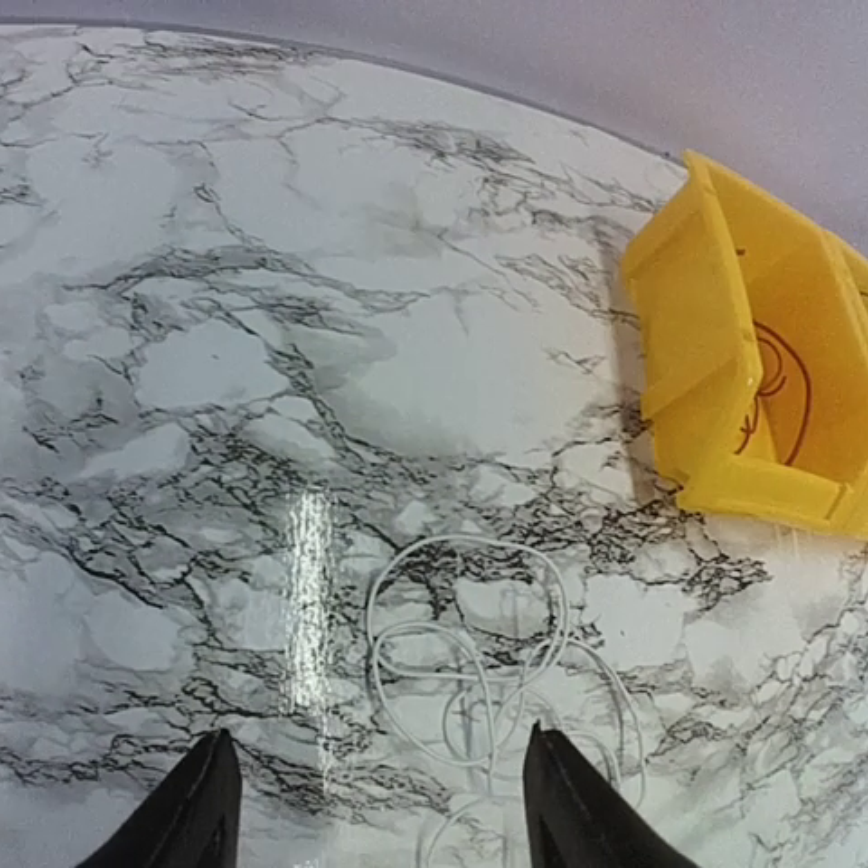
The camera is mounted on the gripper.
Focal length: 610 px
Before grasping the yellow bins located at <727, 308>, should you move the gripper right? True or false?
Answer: True
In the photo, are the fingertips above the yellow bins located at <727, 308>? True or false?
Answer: False.
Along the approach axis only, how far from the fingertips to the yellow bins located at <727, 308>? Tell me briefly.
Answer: The yellow bins located at <727, 308>: 16.7 cm.
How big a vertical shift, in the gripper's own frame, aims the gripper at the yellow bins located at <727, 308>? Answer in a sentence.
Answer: Go 4.6 cm up.
